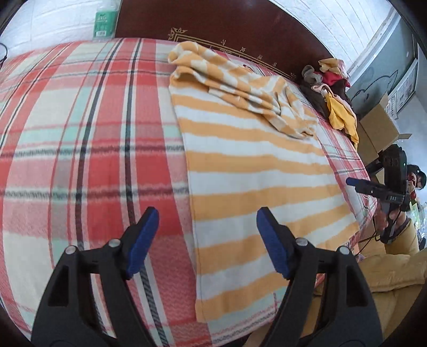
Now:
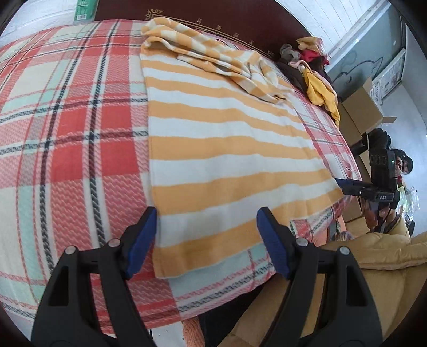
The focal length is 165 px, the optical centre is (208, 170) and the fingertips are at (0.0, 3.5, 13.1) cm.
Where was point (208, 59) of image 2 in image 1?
[240, 94]
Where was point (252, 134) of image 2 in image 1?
[283, 181]
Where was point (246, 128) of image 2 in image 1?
[277, 174]
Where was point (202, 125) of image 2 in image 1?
[237, 175]
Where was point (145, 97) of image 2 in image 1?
[181, 144]
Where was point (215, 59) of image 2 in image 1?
[246, 94]
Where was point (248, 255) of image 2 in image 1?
[273, 296]
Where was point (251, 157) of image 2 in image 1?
[281, 206]
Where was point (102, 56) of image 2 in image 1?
[128, 86]
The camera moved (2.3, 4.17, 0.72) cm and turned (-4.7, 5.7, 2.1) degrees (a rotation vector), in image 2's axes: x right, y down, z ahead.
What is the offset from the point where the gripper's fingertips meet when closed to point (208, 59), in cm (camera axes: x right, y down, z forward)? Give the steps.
In image 1: (240, 94)
Lens distortion: too large to triangulate
Depth by eye ≈ 24.2 cm
Right of the camera ≈ 0.0 cm
Down from the camera ≈ -19.6 cm
Offset = (right, down, depth) - fingertips = (0.0, -19.6, 24.2) - (0.0, 3.5, 13.1) = (0.0, -23.1, 11.1) cm
Between the fingers? no
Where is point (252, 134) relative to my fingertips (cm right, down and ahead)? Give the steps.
In image 1: (283, 181)
Lens distortion: small
With the camera's turn undone = (283, 181) rotated by (4.7, -5.7, -2.1) degrees = (264, 165)
Shift in y = 165 - 134 = 31 px
Pixels from centre = 165 - 170 = -5 px
Depth = (focal length * move down - pixels from centre * move ahead) / shift = (165 * 4.17 - (-5) * 0.72) / 31 = (688.05 - (-3.6)) / 31 = 691.65 / 31 = 22.3 cm
Right of the camera ≈ 6.2 cm
Down from the camera ≈ -5.0 cm
Offset = (right, down, depth) - fingertips = (6.2, -5.0, 22.3) - (0.0, 3.5, 13.1) = (6.2, -8.5, 9.2) cm
Between the fingers? no
